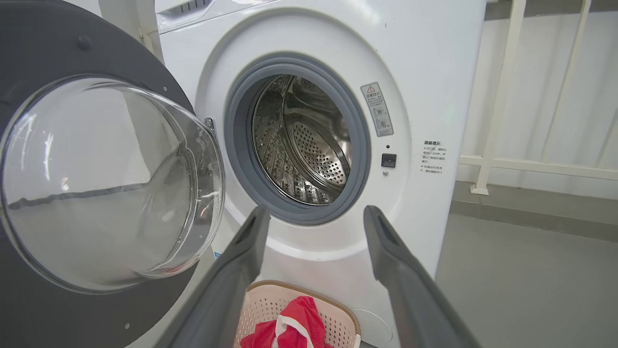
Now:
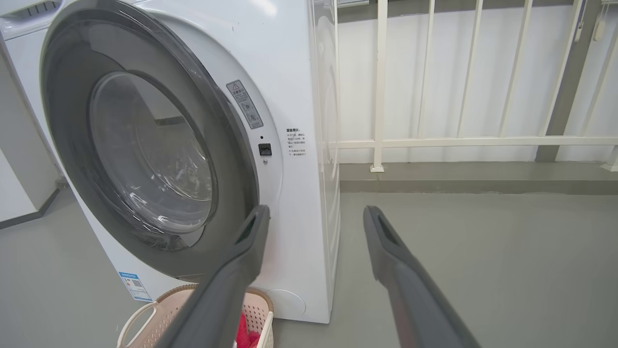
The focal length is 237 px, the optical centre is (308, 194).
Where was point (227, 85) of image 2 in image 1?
[361, 87]
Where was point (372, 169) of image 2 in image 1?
[473, 190]
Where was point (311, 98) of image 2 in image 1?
[466, 109]
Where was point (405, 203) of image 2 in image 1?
[512, 237]
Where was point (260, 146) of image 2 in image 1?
[384, 156]
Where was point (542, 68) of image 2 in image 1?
out of view
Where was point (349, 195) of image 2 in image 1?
hidden
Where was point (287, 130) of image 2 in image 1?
[426, 143]
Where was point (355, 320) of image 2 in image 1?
out of view
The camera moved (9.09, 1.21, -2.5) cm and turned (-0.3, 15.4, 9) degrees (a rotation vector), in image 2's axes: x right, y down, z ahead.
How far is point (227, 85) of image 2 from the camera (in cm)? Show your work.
Match in image 1: (361, 87)
Lens distortion: small
With the camera's turn undone = (361, 87) rotated by (0.3, -15.4, -9) degrees = (280, 85)
Parallax in x = 280 - 227 = 53 px
Pixels from centre = 280 - 308 = -28 px
Depth = (focal length * move right - pixels from centre * move ahead) / parallax = (237 * 9.09 - (-28) * (-2.5)) / 53 = (2154.33 - 70) / 53 = 2084.33 / 53 = 39.3 cm
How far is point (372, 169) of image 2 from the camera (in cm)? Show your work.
Match in image 1: (473, 190)
Lens distortion: small
With the camera's turn undone = (473, 190) rotated by (0.3, -15.4, -9) degrees = (390, 171)
Parallax in x = 390 - 372 = 18 px
Pixels from centre = 390 - 308 = 82 px
Depth = (focal length * move right - pixels from centre * move ahead) / parallax = (237 * 9.09 - 82 * (-2.5)) / 18 = (2154.33 - (-205)) / 18 = 2359.33 / 18 = 131.1 cm
